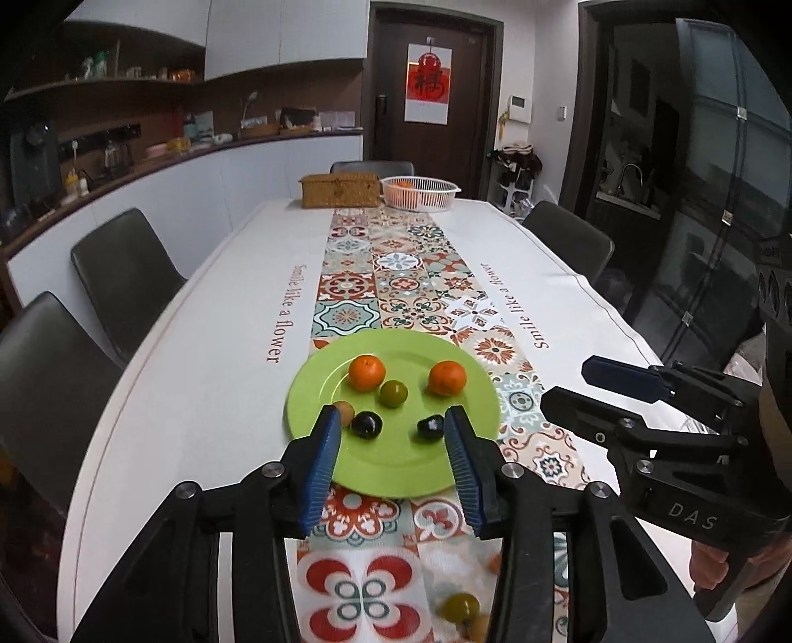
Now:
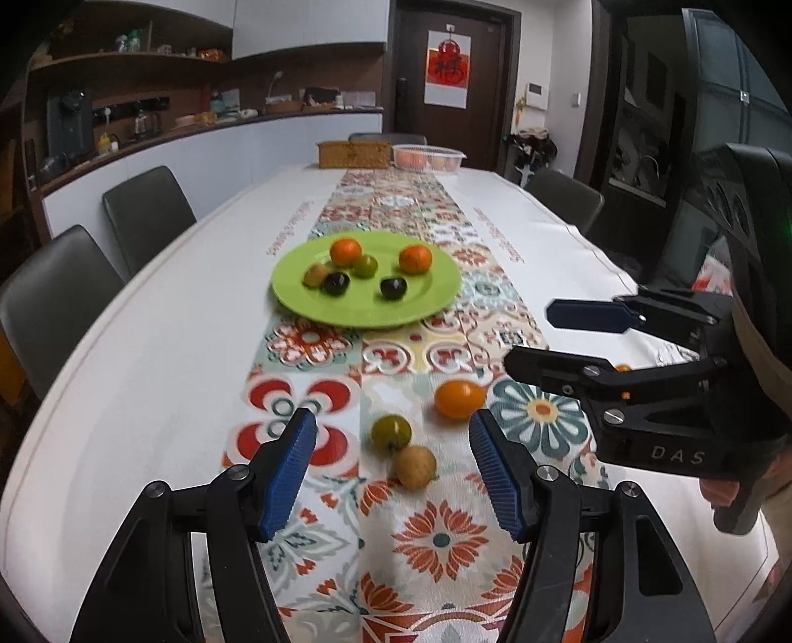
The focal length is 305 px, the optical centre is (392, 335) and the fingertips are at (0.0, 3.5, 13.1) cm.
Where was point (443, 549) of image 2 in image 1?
out of view
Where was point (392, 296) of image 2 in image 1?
[430, 436]
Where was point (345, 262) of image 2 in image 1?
[368, 388]
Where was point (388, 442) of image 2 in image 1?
[461, 621]
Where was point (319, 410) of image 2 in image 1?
[384, 590]
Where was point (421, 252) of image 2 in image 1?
[454, 372]
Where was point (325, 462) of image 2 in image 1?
[402, 634]
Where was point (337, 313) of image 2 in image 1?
[379, 477]
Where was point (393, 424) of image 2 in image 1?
[464, 604]
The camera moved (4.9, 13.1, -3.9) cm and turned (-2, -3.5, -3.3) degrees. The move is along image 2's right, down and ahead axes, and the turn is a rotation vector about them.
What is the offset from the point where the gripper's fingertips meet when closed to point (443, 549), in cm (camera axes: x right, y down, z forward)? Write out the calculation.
Match in image 1: out of view, so can't triangulate
Depth by eye ≈ 14.5 cm
Right of the camera ≈ 3.0 cm
Down from the camera ≈ 12.6 cm
From the fingertips = (right, down, depth) − fingertips = (3.0, 12.6, 14.5) − (0.0, 3.5, 13.1) = (3.0, 9.1, 1.4) cm
If I closed now, would that point be between the fingertips? no
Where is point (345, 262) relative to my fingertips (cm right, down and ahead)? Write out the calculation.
Match in image 1: (368, 388)
Lens distortion: small
Corrected for the turn = (368, 388) rotated by (2, 3.5, 3.3) degrees = (384, 376)
Parallax in y = 376 − 262 = 114 px
Pixels from centre = 376 − 335 = 41 px
Depth = (focal length × move down − pixels from centre × move ahead) / parallax = (305 × 13.1 − 41 × (-3.9)) / 114 = (3995.5 − (-159.9)) / 114 = 4155.4 / 114 = 36.5 cm
Right of the camera ≈ -5.8 cm
Down from the camera ≈ -9.0 cm
From the fingertips = (right, down, depth) − fingertips = (-5.8, -9.0, 36.5) − (0.0, 3.5, 13.1) = (-5.8, -12.5, 23.4) cm
If I closed now, would that point be between the fingertips? no
